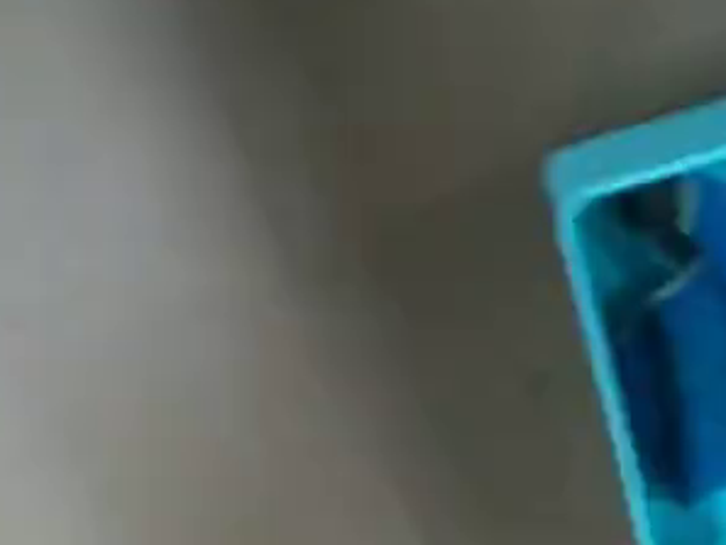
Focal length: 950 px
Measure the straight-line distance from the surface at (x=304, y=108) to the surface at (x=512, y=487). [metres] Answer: approximately 0.210 m
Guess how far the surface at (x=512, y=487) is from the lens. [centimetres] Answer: approximately 46.5 cm
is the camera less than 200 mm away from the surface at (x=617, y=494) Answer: no
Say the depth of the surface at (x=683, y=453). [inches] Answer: approximately 17.0 in
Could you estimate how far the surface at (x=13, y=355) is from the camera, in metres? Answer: approximately 0.446 m
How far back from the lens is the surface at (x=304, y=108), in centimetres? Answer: approximately 41.0 cm
